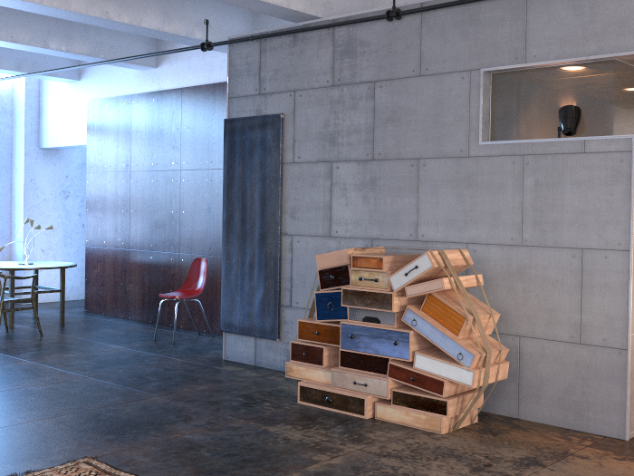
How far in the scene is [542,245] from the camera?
19.5 ft

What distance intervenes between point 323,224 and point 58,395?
8.86 feet

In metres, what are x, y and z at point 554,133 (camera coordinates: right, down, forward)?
(1.81, -0.79, 5.96)

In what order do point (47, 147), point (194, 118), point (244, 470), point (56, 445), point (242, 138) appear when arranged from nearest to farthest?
1. point (244, 470)
2. point (56, 445)
3. point (242, 138)
4. point (194, 118)
5. point (47, 147)

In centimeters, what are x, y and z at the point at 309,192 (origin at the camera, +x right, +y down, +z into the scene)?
(-7, -43, 763)

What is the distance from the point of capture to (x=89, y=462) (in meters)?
5.00

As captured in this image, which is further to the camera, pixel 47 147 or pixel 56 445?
pixel 47 147

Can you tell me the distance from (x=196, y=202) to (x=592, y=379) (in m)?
6.13

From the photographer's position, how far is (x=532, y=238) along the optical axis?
19.7 feet

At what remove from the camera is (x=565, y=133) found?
19.1ft

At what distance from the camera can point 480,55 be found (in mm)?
6291

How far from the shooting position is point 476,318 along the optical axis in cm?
567

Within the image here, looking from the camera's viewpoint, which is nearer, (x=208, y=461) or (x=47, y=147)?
(x=208, y=461)

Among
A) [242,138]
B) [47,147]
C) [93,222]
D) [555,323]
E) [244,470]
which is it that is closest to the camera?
[244,470]

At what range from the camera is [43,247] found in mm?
13415

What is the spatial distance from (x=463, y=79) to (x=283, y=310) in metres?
2.90

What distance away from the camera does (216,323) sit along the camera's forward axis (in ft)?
33.5

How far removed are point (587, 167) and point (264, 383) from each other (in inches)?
136

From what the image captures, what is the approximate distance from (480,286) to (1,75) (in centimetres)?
1006

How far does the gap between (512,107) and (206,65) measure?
5.20 metres

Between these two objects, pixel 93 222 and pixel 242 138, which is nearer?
pixel 242 138

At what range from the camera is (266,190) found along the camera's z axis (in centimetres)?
798

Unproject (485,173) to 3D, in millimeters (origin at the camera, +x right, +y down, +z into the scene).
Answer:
(1333, -510, 6278)
